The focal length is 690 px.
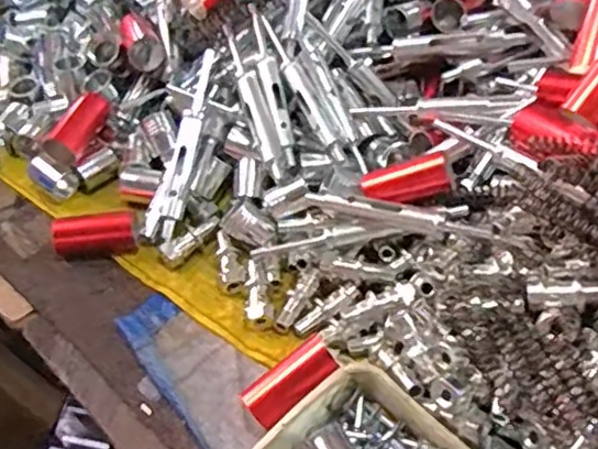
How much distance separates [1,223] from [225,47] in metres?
0.239

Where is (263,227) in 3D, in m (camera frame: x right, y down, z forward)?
(-0.027, 0.002, 0.517)

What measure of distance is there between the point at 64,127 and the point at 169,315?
187mm

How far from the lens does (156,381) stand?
0.455 m

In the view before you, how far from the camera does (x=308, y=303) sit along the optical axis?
1.594 feet

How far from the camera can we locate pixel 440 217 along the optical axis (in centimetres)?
46.3

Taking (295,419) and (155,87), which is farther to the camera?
(155,87)

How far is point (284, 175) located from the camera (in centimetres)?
52.9

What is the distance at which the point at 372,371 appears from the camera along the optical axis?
0.418 m

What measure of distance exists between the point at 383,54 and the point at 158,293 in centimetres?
26.9

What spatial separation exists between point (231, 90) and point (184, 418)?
0.923 ft

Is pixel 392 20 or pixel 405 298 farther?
pixel 392 20

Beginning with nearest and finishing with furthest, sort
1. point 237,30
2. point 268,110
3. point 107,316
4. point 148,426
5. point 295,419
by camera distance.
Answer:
1. point 295,419
2. point 148,426
3. point 107,316
4. point 268,110
5. point 237,30

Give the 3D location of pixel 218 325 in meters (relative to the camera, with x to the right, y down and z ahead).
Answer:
(-0.057, 0.071, 0.487)

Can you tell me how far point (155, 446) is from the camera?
431 mm

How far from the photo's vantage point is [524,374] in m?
0.410

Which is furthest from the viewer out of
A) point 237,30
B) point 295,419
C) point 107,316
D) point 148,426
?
point 237,30

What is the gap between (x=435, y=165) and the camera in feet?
1.577

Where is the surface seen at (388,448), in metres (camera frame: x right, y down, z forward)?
(0.052, 0.130, 0.400)

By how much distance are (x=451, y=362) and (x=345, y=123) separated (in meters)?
0.221

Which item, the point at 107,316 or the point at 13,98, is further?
the point at 13,98

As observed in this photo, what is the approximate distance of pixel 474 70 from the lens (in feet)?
1.798

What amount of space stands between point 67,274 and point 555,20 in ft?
1.354
